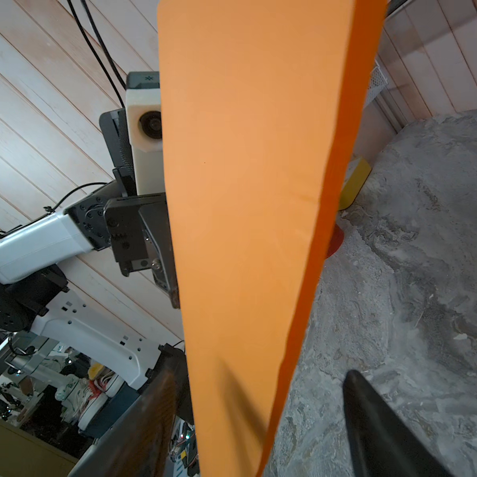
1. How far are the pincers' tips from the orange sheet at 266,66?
9 cm
